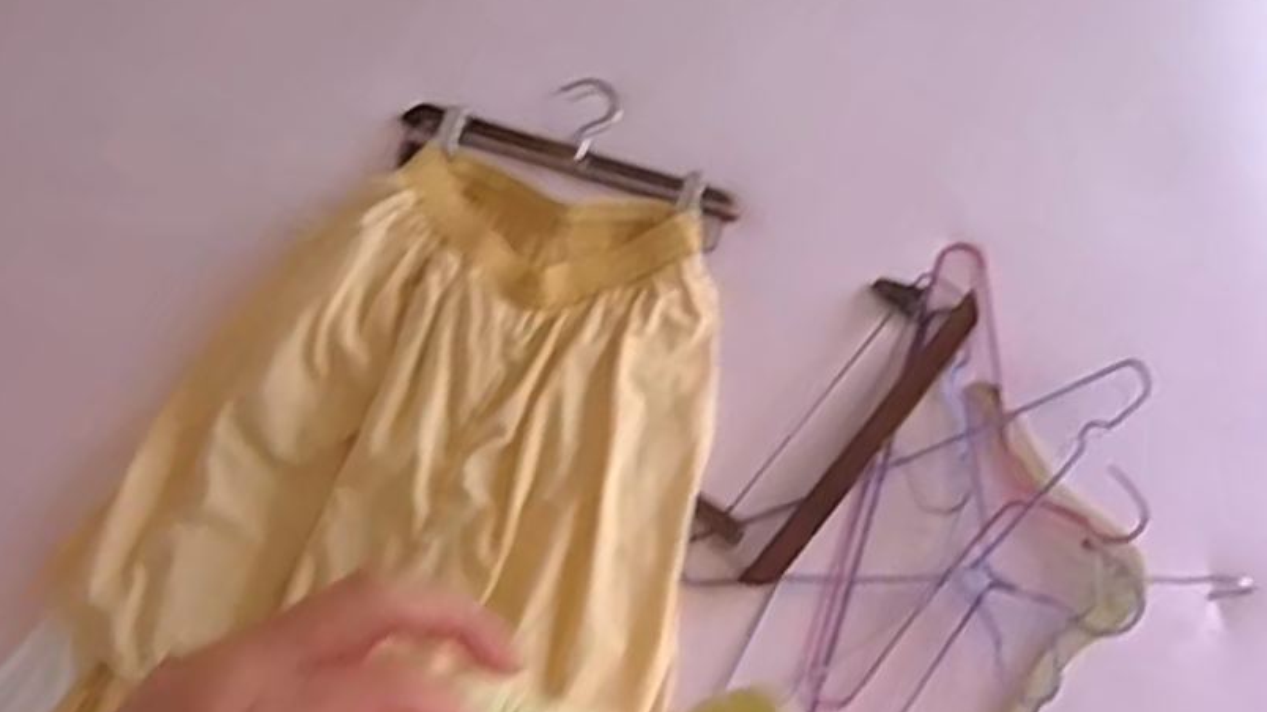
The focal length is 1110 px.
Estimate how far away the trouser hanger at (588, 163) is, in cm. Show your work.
Edge pixels: (399, 115), (738, 211)
True span ≈ 31.8 cm
Span in the image = sqrt((738 - 399)^2 + (211 - 115)^2) = 352 px
Depth = focal length * true span / span in the image = 1110 * 31.8 / 352 = 100.3 cm
